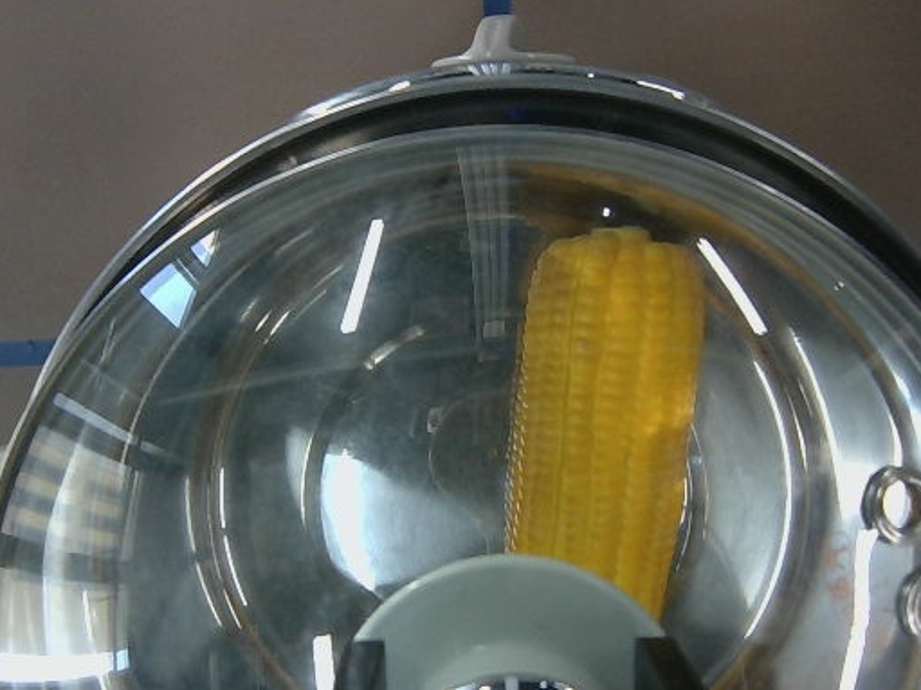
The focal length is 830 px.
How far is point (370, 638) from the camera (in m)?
0.151
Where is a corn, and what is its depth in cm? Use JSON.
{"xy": [611, 335], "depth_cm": 21.9}
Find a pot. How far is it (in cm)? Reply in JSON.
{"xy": [258, 438], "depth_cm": 26.0}
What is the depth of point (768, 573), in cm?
25.0
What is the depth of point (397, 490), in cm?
29.1
